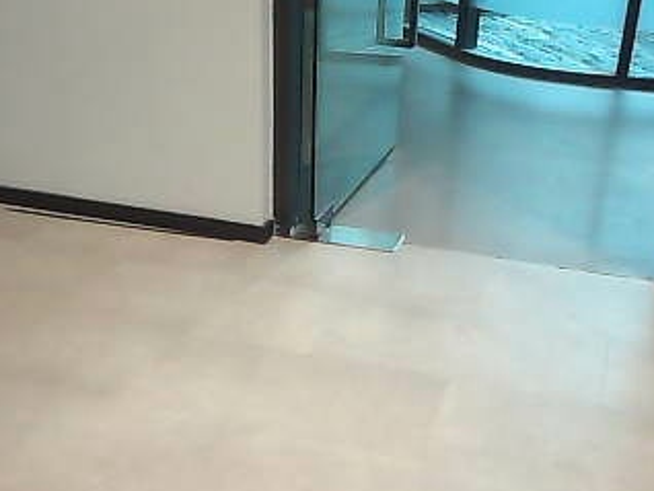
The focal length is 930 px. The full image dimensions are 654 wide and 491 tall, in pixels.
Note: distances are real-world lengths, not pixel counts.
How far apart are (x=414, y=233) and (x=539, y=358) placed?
774mm

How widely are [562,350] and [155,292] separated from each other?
0.997 m

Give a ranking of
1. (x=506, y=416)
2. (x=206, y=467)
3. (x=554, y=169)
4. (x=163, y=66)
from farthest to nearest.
(x=554, y=169) → (x=163, y=66) → (x=506, y=416) → (x=206, y=467)

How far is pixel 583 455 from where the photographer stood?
1722 mm

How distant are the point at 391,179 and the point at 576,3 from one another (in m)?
1.418

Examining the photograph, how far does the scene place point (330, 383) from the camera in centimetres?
194.0

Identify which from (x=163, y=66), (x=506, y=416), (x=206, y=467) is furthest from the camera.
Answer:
(x=163, y=66)

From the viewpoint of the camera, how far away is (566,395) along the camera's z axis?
1.920 meters

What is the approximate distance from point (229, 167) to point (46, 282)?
59.4cm

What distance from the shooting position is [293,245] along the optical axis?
2643 millimetres

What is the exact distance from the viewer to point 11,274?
2418mm

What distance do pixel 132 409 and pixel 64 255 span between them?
825 millimetres

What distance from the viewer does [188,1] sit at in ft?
8.091

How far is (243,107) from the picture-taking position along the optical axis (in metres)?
2.538

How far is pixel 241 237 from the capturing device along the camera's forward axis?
266.9 cm

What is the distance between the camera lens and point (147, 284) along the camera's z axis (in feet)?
7.770

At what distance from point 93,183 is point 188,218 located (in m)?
0.313

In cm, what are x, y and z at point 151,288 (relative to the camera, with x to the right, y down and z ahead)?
(-44.4, 11.0, 235.6)

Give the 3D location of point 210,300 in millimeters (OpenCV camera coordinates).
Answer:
(-287, 137, 2299)

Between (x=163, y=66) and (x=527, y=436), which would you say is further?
(x=163, y=66)

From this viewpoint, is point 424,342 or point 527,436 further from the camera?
point 424,342

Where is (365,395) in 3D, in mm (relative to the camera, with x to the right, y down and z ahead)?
(78, 309, 1899)

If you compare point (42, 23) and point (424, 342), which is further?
point (42, 23)
